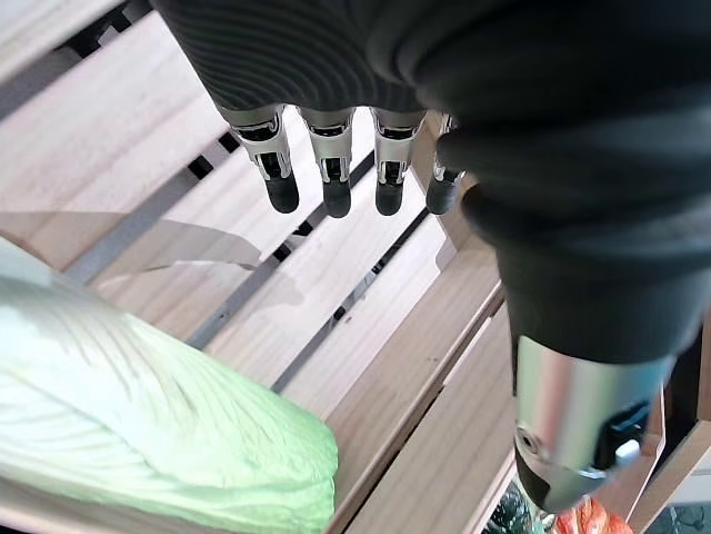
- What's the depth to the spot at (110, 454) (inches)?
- 5.2in
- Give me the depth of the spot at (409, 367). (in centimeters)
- 29.2cm
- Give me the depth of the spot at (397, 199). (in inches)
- 6.6in
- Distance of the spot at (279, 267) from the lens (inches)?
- 9.6in
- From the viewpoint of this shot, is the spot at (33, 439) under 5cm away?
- no
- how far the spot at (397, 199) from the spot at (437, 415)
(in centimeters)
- 16.1cm
